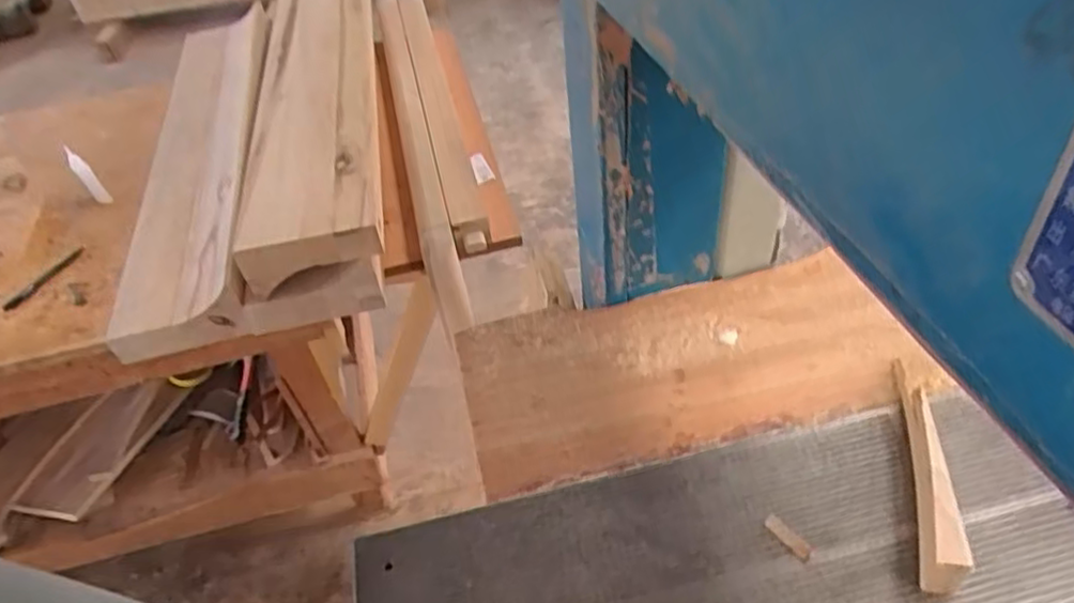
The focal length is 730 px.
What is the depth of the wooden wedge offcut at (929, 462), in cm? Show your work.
Edge pixels: (907, 363), (935, 595)
Physical size ≈ 17.7 cm
Apparent size = sqrt((935 - 907)^2 + (595 - 363)^2) = 234 px
Depth = focal length * physical size / apparent size = 730 * 17.7 / 234 = 55.2 cm
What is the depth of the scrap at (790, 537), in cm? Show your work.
Edge pixels: (766, 516), (810, 557)
Physical size ≈ 4.4 cm
Apparent size = sqrt((810 - 766)^2 + (557 - 516)^2) = 60 px
Depth = focal length * physical size / apparent size = 730 * 4.4 / 60 = 53.5 cm
